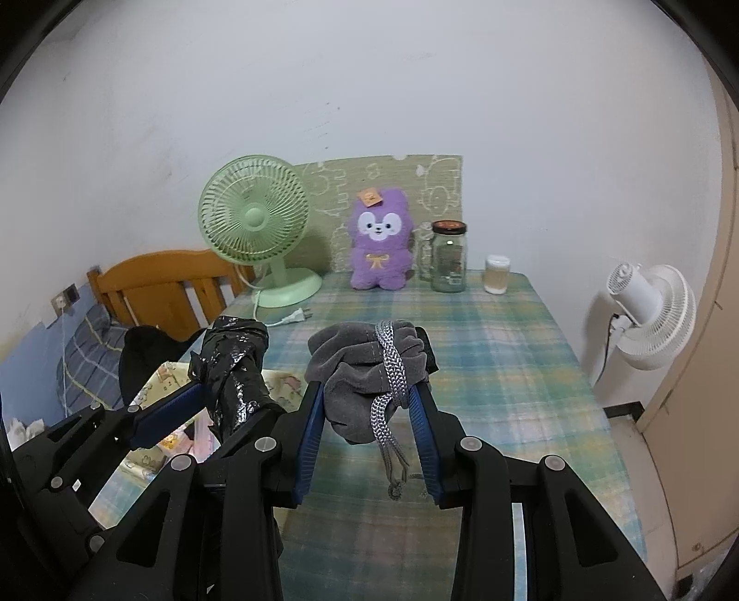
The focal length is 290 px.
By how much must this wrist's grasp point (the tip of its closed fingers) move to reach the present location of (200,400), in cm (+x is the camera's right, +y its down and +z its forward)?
(-9.5, 1.0, 0.7)

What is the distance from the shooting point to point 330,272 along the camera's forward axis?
2.374 feet

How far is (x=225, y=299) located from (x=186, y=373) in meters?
0.58

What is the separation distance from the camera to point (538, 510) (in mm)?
55

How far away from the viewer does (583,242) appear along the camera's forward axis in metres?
0.57

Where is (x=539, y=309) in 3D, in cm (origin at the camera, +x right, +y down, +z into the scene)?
(34.5, -1.7, 49.6)

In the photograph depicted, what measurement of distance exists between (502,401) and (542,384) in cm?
7.2

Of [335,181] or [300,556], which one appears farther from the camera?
[335,181]

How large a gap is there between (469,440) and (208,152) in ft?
2.69

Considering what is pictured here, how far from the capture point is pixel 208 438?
9.96 inches

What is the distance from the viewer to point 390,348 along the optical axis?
11.8 cm

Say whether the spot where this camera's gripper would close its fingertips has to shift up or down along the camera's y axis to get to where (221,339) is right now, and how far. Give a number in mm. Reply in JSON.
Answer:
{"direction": "up", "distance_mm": 24}

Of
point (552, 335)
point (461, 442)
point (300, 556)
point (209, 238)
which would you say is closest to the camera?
point (461, 442)

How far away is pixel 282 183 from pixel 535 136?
21.99 inches

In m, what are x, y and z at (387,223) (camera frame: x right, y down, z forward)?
(0.042, -0.195, 0.567)

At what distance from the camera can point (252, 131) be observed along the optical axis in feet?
1.77

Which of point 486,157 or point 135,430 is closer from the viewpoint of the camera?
point 135,430

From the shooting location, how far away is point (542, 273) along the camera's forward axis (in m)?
0.64

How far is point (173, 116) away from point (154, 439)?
865 mm

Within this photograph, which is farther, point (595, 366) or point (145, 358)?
point (145, 358)

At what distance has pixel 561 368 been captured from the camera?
0.36 meters

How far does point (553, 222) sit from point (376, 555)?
737mm

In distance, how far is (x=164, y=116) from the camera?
0.50 meters

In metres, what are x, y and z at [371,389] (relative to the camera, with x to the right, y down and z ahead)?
(0.002, 0.030, 0.116)

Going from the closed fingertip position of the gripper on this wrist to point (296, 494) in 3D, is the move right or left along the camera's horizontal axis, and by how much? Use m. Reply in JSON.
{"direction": "left", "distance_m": 0.021}

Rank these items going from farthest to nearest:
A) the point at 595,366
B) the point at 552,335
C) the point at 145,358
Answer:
the point at 145,358
the point at 595,366
the point at 552,335

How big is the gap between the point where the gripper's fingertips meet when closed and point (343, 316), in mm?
414
